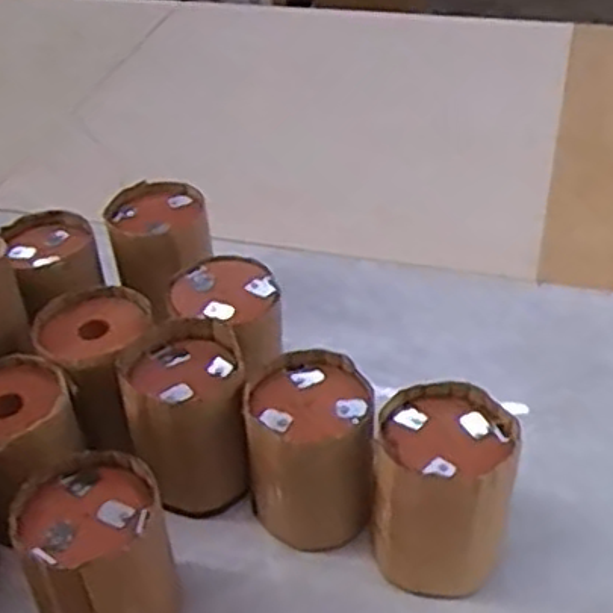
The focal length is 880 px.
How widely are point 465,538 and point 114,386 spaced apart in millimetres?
251

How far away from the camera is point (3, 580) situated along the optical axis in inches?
23.48

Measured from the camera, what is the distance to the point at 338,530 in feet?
1.975

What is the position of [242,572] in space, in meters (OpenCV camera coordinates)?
(-0.043, 0.181, 0.600)

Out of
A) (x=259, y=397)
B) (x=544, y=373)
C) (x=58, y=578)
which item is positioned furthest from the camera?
(x=544, y=373)

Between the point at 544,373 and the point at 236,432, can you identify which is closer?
the point at 236,432

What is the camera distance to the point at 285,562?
0.605 m

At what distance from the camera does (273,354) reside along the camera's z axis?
1.986 ft

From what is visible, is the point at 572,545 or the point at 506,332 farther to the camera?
the point at 506,332

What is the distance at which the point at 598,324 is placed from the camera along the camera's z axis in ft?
2.543

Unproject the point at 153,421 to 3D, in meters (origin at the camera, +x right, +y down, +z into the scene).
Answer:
(-0.099, 0.074, 0.568)

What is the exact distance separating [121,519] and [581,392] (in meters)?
0.389

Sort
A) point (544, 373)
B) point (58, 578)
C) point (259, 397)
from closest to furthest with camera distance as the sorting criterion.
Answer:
point (58, 578) < point (259, 397) < point (544, 373)

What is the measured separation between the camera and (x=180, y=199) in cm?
77.2

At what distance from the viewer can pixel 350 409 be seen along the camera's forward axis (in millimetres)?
563

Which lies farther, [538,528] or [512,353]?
[512,353]

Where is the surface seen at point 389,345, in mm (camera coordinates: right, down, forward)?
(72, 34, 764)

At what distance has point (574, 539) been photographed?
1.971ft

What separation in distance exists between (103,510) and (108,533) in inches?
0.68

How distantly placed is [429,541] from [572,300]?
0.346 m

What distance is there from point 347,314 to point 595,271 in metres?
0.236

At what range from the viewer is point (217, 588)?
58.5cm

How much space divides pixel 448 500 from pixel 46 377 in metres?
0.280
